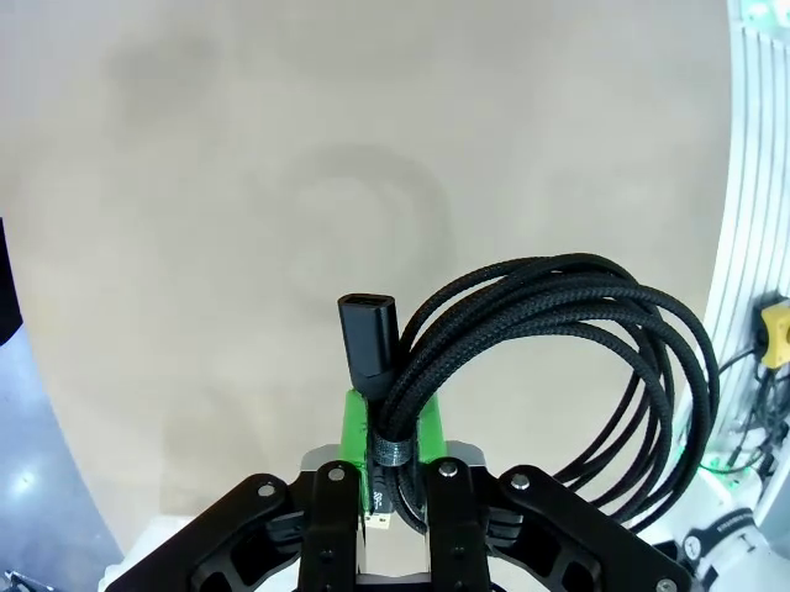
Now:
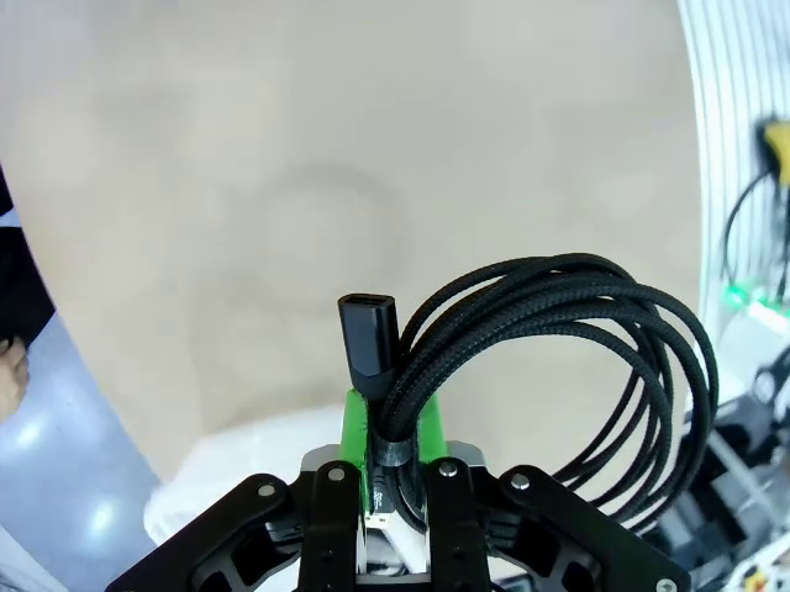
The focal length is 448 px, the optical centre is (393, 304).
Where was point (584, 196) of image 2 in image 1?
[568, 396]
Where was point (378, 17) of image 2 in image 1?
[419, 191]
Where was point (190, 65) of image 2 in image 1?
[212, 186]
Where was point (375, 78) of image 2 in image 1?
[400, 255]
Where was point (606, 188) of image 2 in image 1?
[591, 391]
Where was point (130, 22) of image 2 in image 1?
[156, 111]
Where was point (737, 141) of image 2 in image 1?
[731, 321]
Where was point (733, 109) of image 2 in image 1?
[737, 291]
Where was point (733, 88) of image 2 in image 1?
[743, 270]
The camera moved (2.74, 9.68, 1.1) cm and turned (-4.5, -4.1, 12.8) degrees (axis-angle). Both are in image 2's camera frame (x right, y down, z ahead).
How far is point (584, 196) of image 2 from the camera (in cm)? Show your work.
Match in image 1: (568, 396)
Lens distortion: too large to triangulate
Depth ≈ 32.2 cm
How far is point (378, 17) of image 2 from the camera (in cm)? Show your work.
Match in image 1: (419, 191)
Lens distortion: too large to triangulate
Depth ≈ 26.0 cm
